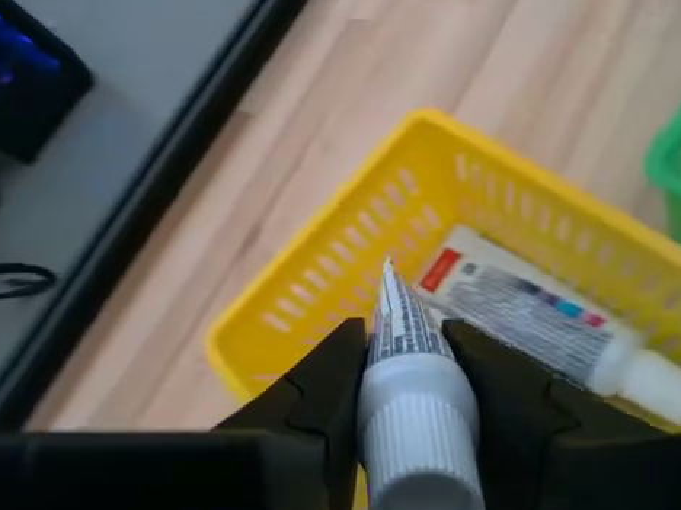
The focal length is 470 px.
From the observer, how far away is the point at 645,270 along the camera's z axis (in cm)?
12.2

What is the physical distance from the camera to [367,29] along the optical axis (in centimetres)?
27.0

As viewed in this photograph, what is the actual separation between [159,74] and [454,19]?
6.092 ft

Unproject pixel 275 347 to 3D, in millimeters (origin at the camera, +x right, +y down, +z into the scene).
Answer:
(-23, 34, 173)

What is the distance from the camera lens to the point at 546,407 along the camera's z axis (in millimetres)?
63

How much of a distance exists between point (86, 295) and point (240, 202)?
9.9 centimetres

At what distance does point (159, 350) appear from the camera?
0.796 feet

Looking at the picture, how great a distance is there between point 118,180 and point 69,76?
59.7 centimetres

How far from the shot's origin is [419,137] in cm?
16.5

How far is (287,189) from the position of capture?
0.249 metres

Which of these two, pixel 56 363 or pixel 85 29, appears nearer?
pixel 56 363

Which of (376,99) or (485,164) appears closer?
(485,164)

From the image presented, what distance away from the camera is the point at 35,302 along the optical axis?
1.618 meters

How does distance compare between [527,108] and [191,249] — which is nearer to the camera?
[527,108]

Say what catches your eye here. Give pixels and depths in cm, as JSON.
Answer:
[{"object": "toothpaste tube", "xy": [406, 377], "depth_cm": 7.8}]

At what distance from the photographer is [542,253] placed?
16.0 cm

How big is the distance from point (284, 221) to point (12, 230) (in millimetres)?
1990

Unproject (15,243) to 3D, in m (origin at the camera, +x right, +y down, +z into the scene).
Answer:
(-1.197, -0.042, 1.784)
